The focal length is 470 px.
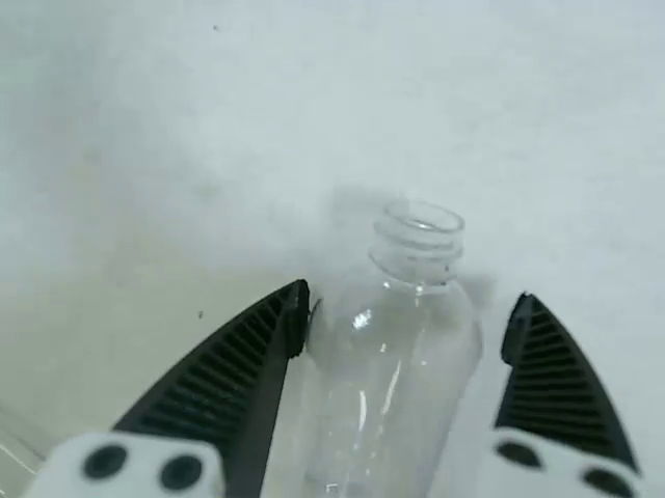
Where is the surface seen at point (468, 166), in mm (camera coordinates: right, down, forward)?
(32, -21, 118)

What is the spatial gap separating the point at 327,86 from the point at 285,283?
0.054m

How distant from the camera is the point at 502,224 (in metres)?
0.123

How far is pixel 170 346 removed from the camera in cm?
14.2

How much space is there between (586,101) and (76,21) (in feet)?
0.399

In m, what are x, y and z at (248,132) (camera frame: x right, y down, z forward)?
(-0.023, -0.029, 0.117)

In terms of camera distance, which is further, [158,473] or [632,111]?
[632,111]

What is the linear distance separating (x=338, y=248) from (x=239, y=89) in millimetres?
47

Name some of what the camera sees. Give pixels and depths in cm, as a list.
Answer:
- open-necked bottle [395, 362]: 13.3 cm

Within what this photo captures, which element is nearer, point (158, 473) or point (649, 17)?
point (158, 473)

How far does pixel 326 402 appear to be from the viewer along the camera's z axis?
14.2cm

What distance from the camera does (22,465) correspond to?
0.165 metres

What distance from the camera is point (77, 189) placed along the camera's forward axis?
0.125m

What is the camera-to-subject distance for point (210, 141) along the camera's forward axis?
4.67 inches

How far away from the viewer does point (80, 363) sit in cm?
14.6

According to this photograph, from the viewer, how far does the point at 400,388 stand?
13.6 centimetres

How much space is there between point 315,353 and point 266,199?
4.8 centimetres

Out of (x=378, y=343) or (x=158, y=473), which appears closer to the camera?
(x=158, y=473)
